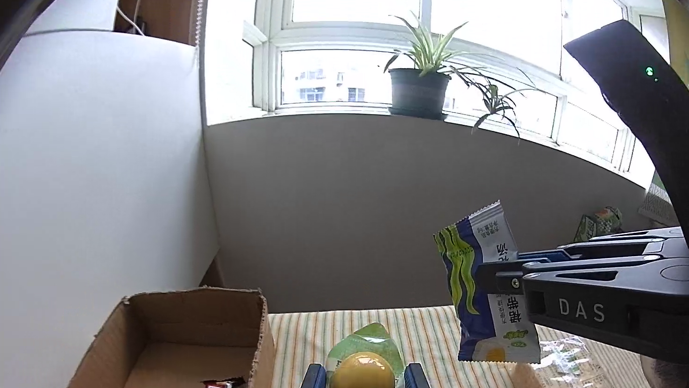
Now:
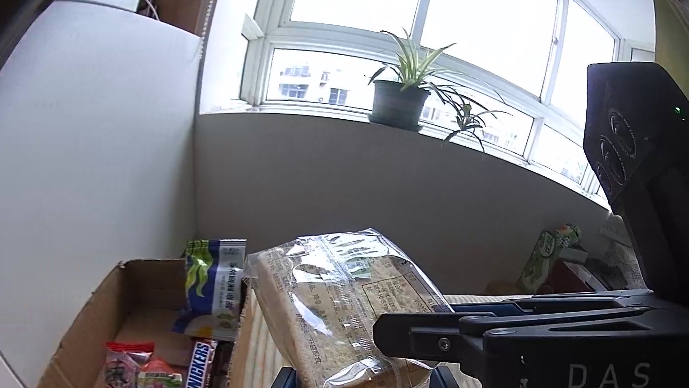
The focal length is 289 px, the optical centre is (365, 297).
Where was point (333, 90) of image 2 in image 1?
[351, 89]
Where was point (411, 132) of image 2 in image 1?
[436, 121]
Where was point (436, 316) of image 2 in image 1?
moved
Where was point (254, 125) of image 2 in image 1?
[269, 131]
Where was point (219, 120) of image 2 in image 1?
[231, 129]
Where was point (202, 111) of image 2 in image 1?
[211, 122]
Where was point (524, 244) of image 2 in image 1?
[566, 231]
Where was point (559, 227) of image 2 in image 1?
[599, 211]
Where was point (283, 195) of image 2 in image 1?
[307, 201]
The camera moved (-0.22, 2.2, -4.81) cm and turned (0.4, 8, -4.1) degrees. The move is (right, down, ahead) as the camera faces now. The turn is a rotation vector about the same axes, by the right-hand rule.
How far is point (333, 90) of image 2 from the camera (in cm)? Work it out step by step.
In image 1: (351, 89)
Lens distortion: too large to triangulate
Estimated depth ~ 112.9 cm
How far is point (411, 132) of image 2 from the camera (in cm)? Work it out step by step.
In image 1: (436, 121)
Lens distortion: too large to triangulate
Estimated depth ~ 62.2 cm
